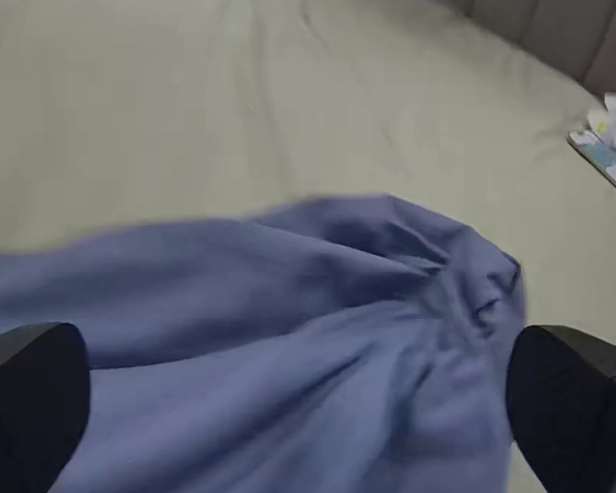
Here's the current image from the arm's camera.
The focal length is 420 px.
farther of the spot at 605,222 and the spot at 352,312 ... the spot at 605,222
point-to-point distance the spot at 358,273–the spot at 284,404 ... 3.7 inches
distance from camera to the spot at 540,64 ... 28.8 inches
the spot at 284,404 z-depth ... 8.7 inches
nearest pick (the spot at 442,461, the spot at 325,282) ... the spot at 442,461
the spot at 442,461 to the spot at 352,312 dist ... 4.3 inches
